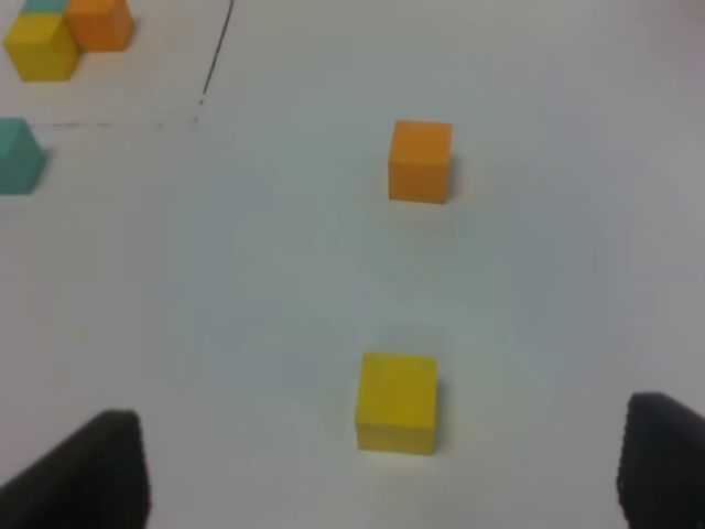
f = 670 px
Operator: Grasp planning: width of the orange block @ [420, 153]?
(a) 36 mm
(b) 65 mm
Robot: a
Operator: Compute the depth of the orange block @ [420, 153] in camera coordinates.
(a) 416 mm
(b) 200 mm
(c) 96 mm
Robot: a
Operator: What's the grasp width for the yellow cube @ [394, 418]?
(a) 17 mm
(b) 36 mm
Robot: b
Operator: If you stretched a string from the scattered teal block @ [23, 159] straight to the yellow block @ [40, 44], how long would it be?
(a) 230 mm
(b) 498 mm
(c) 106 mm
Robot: c
